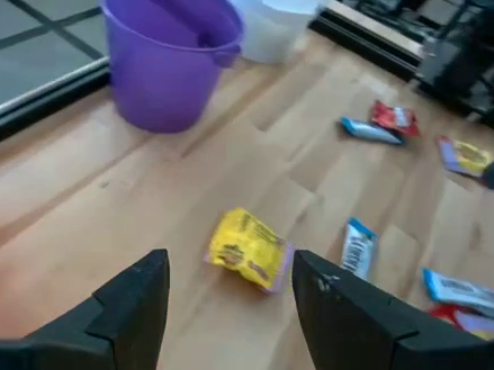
(1) Does the yellow packet at column 248, row 249 lie left or right of the jaws?
Solution: Right
(2) How far is the slim blue-and-white candy bar at column 360, row 237 laterally from where the fingertips are?
Solution: Right by 0.150 m
(3) Question for the scene: gripper goes 0.3 m ahead in its facing direction — is the yellow packet at column 248, row 249 still beyond it? Reply YES or NO.
Solution: NO
(4) Tell me how much farther the gripper must advance to line up with the slim blue-and-white candy bar at column 360, row 237.
Solution: 0.239 m
